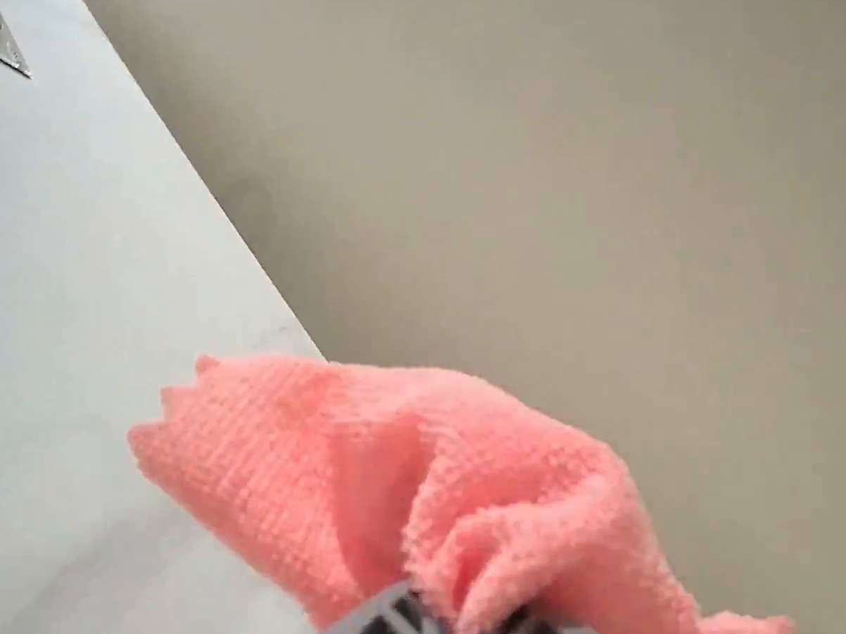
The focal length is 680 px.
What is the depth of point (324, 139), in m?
0.958
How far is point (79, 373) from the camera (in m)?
0.381
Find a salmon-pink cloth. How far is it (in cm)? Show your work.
Pixel: (355, 481)
Endpoints: (451, 625), (509, 395)
Size in the image = sqrt((509 - 451)^2 + (625 - 395)^2) = 237 px
Actual size ≈ 4.0 cm
Depth = focal length * actual size / size in the image = 680 * 4.0 / 237 = 11.5 cm
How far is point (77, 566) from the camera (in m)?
0.287
